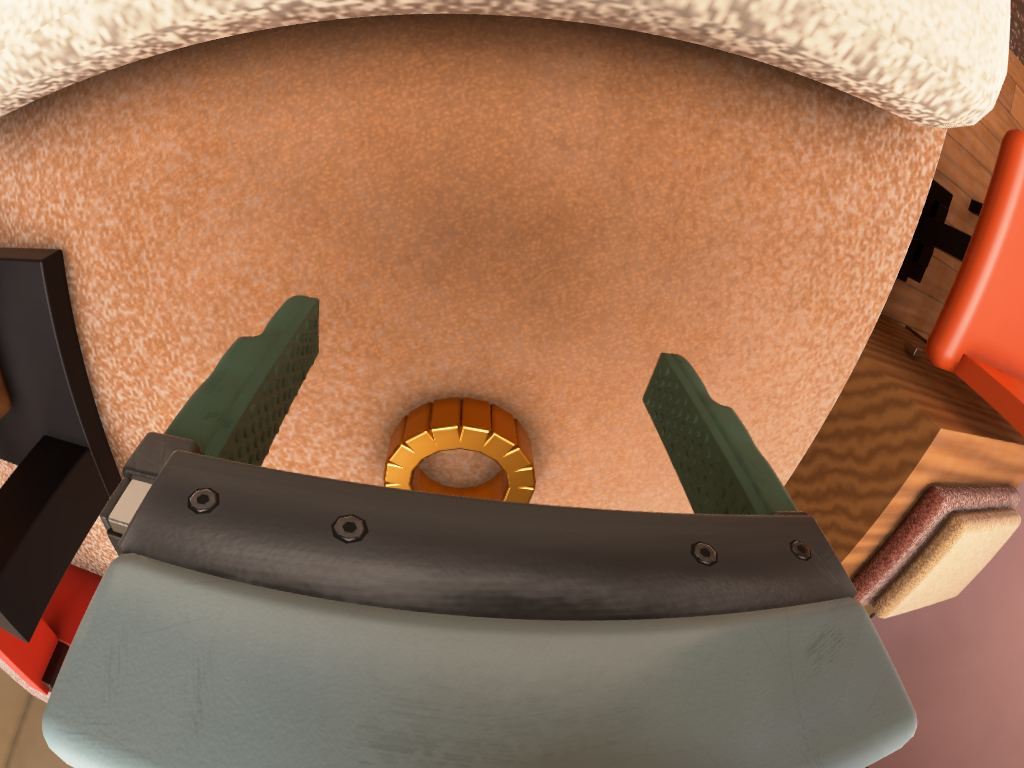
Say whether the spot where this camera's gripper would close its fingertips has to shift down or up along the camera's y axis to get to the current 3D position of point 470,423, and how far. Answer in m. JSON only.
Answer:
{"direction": "down", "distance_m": 0.030}

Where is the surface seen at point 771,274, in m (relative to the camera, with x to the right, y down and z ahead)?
(0.136, -0.057, 0.224)

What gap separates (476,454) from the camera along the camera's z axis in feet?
0.90

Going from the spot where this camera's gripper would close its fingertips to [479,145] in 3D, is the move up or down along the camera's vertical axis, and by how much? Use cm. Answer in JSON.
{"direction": "up", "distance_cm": 9.0}

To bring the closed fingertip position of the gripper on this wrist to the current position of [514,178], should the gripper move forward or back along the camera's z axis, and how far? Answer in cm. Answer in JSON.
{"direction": "forward", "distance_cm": 4.2}

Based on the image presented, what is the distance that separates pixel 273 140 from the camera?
175mm

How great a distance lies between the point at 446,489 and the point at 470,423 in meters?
0.07

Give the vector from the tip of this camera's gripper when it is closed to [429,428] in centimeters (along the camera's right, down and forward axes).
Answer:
(-3.4, 3.2, 8.0)

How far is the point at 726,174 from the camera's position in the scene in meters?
0.20

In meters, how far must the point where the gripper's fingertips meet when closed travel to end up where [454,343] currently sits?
0.09

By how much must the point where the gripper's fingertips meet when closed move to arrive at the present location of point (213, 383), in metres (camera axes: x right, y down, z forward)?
(-0.059, 0.010, -0.060)

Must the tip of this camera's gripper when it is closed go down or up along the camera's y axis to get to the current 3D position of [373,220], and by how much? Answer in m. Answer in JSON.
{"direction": "up", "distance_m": 0.062}

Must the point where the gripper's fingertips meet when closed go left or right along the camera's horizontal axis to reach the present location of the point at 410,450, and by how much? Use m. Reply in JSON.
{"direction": "left", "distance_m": 0.045}

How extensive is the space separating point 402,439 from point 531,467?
0.223ft

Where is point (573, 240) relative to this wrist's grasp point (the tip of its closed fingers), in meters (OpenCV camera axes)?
(0.034, -0.054, 0.059)

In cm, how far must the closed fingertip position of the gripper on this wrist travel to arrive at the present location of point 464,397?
10.2

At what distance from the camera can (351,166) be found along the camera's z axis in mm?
186

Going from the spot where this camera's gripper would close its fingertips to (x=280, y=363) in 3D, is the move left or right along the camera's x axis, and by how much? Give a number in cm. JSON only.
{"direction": "left", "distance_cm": 5.0}

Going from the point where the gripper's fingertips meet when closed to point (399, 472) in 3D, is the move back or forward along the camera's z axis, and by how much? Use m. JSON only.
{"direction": "forward", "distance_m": 0.093}

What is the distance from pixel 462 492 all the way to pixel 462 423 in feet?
0.23
